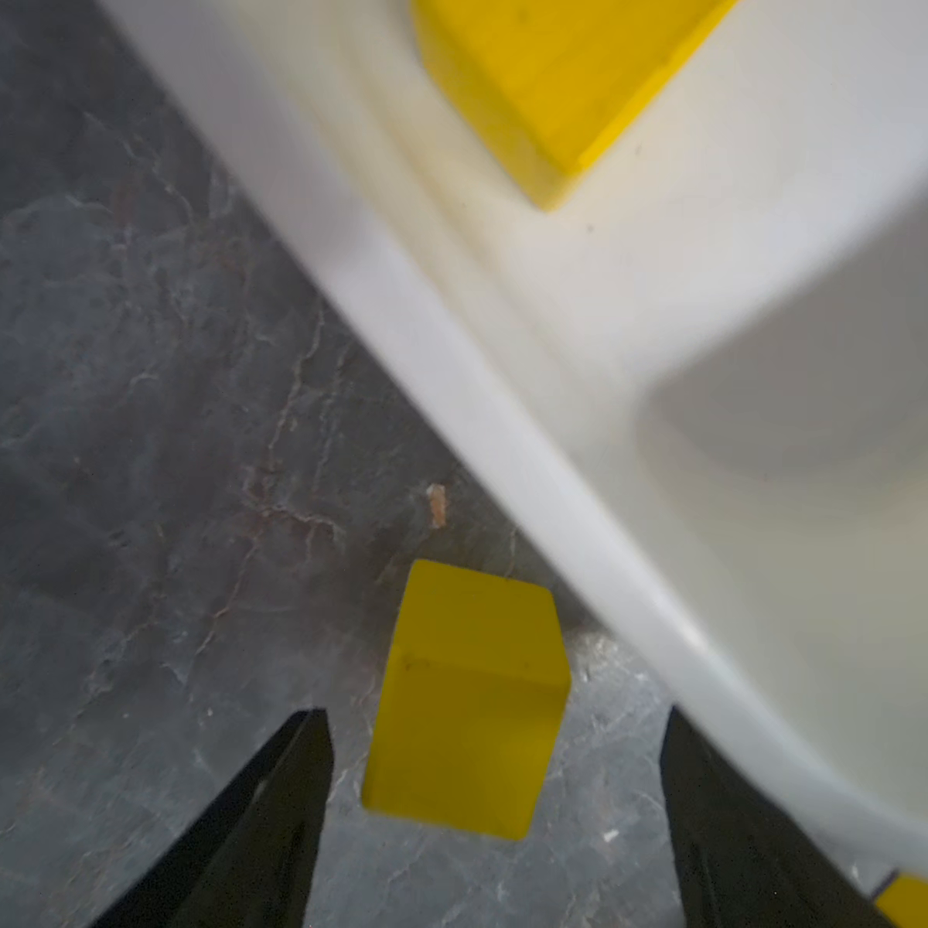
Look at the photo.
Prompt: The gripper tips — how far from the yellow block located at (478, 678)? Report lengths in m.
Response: 0.023

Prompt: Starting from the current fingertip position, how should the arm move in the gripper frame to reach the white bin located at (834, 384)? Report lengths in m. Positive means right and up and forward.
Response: 0.063, 0.055, 0.029

